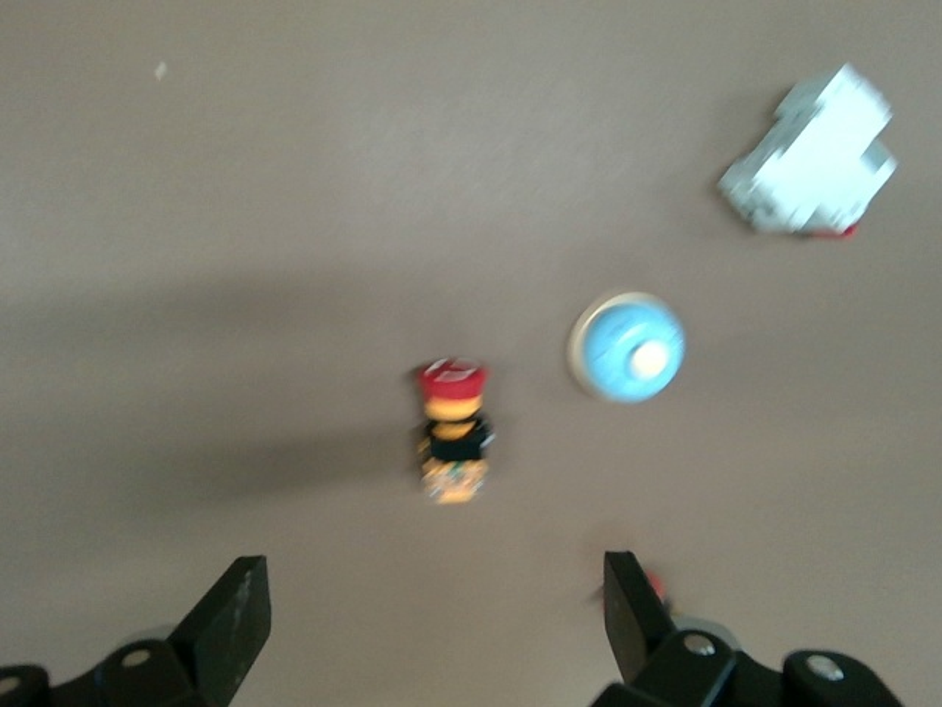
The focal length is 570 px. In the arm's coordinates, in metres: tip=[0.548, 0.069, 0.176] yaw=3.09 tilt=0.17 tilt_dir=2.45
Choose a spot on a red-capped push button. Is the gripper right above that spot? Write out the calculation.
Red-capped push button: at (452, 433)
Spot straight below the gripper: (411, 393)
Offset right in the image ≈ 0.021 m
Offset up in the image ≈ -0.017 m
Image right, in the arm's axes = (cos(yaw), sin(yaw)) = (cos(3.09), sin(3.09)) = (-0.999, 0.052)
Image up, in the arm's axes = (-sin(yaw), cos(yaw)) = (-0.052, -0.999)
Move = offset right × image right + offset up × image up = 0.021 × (-0.999, 0.052) + (-0.017) × (-0.052, -0.999) = (-0.020, 0.018) m
New position = tip + move = (0.548, 0.069) + (-0.020, 0.018) = (0.528, 0.087) m
Length of the move = √((-0.020)² + 0.018²) = 0.027 m
Lined up (within 0.02 m)? 0.027 ≥ 0.02, so no
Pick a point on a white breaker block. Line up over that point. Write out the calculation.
White breaker block: at (810, 155)
Spot straight below the gripper: (411, 393)
Offset right in the image ≈ 0.220 m
Offset up in the image ≈ 0.133 m
Image right, in the arm's axes = (cos(yaw), sin(yaw)) = (cos(3.09), sin(3.09)) = (-0.999, 0.052)
Image up, in the arm's axes = (-sin(yaw), cos(yaw)) = (-0.052, -0.999)
Move = offset right × image right + offset up × image up = 0.220 × (-0.999, 0.052) + 0.133 × (-0.052, -0.999) = (-0.227, -0.121) m
New position = tip + move = (0.548, 0.069) + (-0.227, -0.121) = (0.321, -0.052) m
Length of the move = √((-0.227)² + (-0.121)²) = 0.257 m
Lined up already (within 0.02 m)? 0.257 ≥ 0.02, so no
